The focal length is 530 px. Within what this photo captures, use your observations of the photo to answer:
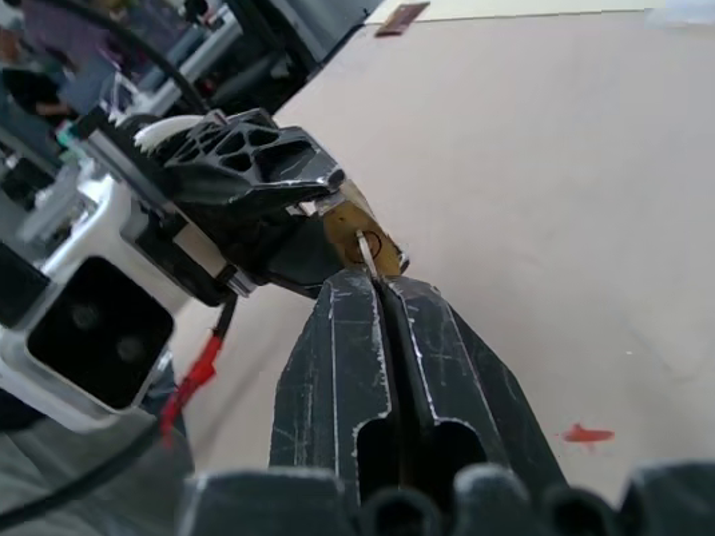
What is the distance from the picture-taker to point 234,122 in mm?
169

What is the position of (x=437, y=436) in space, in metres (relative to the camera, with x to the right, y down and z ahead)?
(0.009, 0.019, 0.061)

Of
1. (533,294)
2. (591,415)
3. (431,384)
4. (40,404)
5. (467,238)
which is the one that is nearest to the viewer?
(431,384)

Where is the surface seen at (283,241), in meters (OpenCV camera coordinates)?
(-0.027, -0.010, 0.193)

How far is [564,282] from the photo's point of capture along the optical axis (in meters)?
0.23

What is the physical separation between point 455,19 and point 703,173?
357 millimetres

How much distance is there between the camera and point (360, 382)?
0.206ft

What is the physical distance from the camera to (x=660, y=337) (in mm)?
193

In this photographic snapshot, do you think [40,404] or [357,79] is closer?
[40,404]

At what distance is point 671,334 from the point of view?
19.2 cm

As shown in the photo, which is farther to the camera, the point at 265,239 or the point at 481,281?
the point at 481,281

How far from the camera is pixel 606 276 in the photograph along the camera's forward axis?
0.22 metres

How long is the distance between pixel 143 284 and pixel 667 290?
0.19 meters

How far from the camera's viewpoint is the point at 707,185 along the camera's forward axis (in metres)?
0.23

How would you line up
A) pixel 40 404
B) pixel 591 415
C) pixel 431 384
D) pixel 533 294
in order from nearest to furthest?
1. pixel 431 384
2. pixel 40 404
3. pixel 591 415
4. pixel 533 294

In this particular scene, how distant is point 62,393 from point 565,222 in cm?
22.2

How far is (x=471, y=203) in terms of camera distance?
308mm

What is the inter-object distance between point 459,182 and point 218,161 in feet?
0.68

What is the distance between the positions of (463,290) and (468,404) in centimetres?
20.7

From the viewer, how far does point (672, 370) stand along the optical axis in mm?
183

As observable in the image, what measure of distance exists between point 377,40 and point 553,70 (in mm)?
325

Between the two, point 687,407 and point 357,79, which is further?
point 357,79

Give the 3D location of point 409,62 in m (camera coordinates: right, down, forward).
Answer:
(0.052, -0.205, 0.522)
